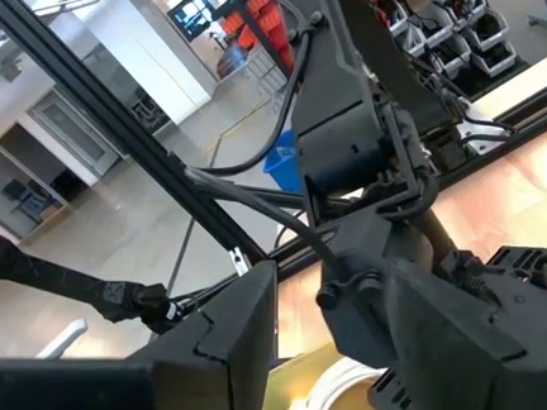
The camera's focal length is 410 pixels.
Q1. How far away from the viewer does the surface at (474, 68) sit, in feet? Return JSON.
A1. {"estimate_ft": 6.9}

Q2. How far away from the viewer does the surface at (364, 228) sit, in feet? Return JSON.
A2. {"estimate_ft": 0.8}

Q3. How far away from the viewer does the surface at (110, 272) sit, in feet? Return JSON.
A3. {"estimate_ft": 13.4}

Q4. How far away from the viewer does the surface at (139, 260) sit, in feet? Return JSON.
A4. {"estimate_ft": 12.5}

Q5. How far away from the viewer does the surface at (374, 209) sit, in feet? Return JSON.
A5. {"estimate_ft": 0.8}

